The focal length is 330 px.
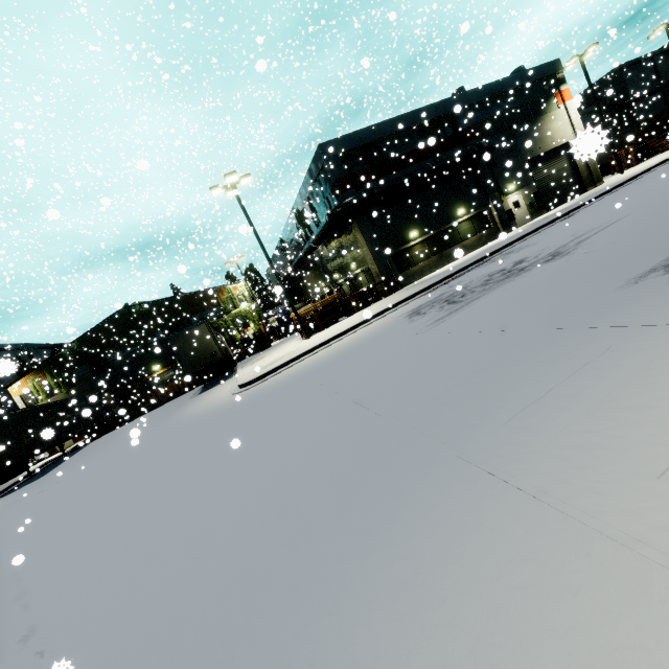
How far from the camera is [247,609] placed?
9.25ft

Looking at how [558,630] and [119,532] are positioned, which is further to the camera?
[119,532]

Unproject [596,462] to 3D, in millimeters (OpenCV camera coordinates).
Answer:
(2024, 990, 2586)

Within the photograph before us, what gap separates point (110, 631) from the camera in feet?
11.2

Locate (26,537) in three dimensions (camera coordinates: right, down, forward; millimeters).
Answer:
(-7700, 5086, 8367)

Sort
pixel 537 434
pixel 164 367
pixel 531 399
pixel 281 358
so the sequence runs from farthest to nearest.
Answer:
pixel 164 367 → pixel 281 358 → pixel 531 399 → pixel 537 434

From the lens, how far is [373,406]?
19.0 feet

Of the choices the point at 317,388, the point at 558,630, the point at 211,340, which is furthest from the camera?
the point at 211,340

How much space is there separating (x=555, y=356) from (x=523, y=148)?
29.7 meters

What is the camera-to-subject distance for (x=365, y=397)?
21.1ft

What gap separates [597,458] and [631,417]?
589 mm

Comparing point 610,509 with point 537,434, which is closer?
point 610,509

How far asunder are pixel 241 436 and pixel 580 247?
11.1m

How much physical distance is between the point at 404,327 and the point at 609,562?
30.8ft

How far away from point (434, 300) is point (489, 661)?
12.6 meters

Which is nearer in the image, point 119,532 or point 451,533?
point 451,533

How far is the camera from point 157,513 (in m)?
5.80

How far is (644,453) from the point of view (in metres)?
2.45

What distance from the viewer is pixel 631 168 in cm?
2858

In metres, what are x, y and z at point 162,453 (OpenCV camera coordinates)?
(-5.29, 3.65, 10.29)

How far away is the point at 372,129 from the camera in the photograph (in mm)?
23000

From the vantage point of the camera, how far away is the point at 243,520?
4.23 m

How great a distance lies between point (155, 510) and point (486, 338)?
6870mm
